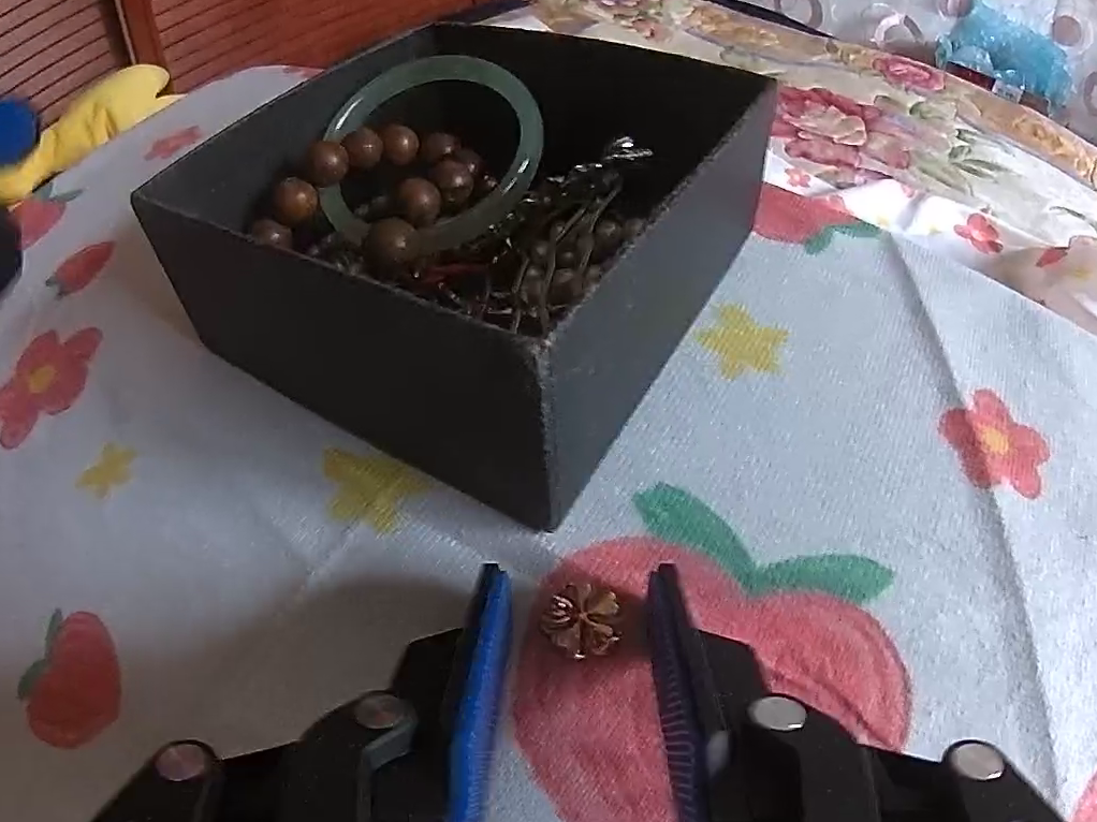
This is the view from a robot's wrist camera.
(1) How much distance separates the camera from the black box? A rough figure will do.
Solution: Approx. 12 cm
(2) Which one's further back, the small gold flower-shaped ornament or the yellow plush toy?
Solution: The yellow plush toy
